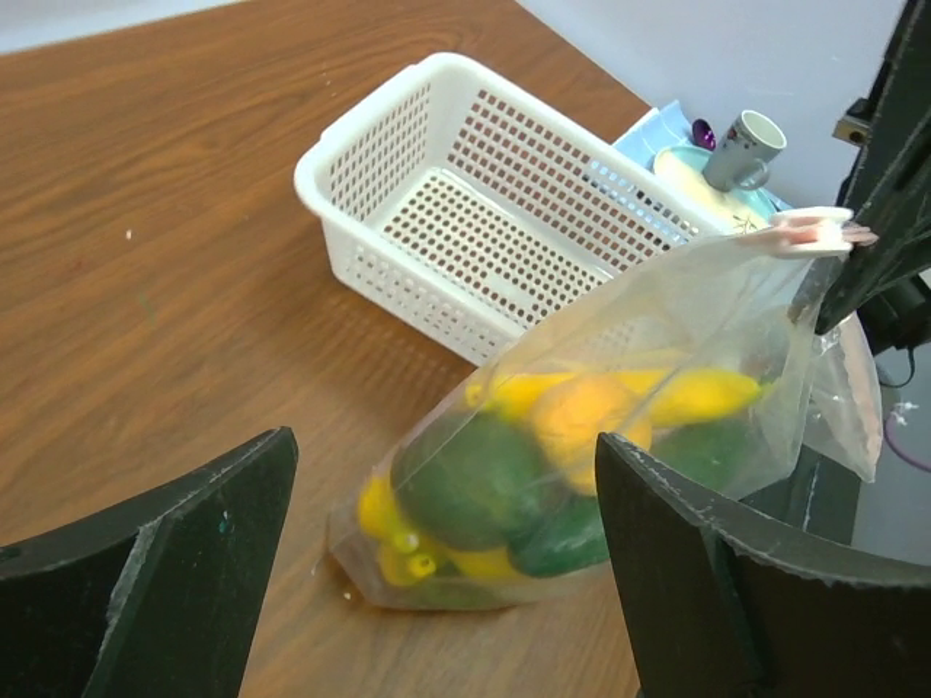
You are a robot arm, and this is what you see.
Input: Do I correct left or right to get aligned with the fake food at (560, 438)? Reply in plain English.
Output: It's right for the fake food at (560, 438).
